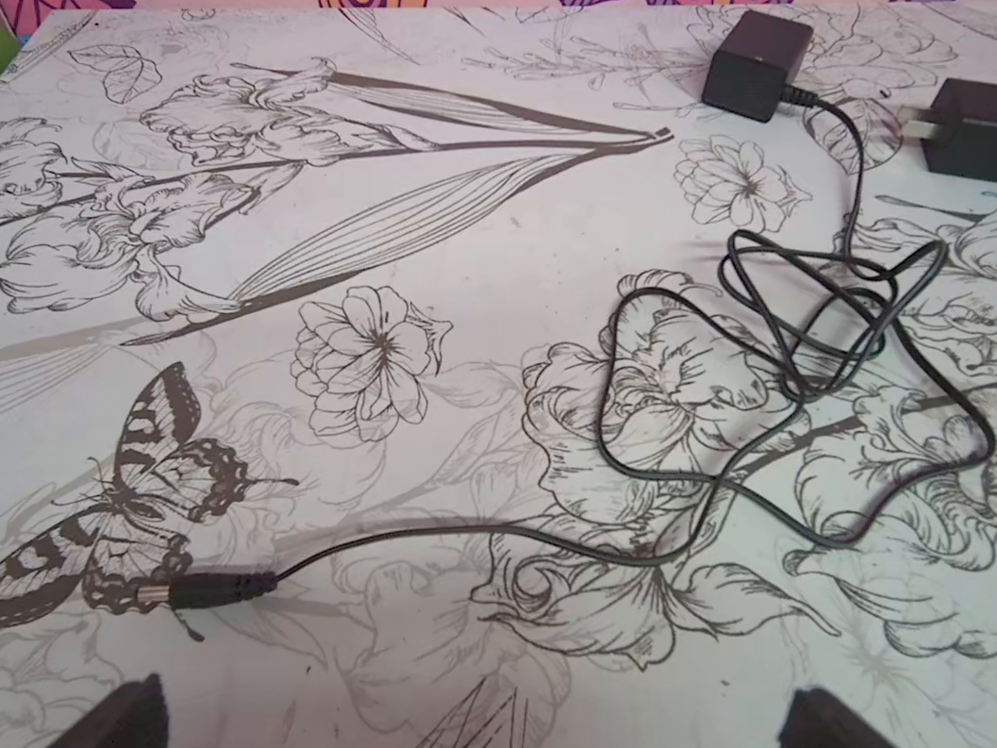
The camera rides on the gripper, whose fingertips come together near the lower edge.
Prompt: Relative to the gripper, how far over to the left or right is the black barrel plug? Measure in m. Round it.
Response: 0.07 to the left

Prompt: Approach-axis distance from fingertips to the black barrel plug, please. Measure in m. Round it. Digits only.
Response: 0.06

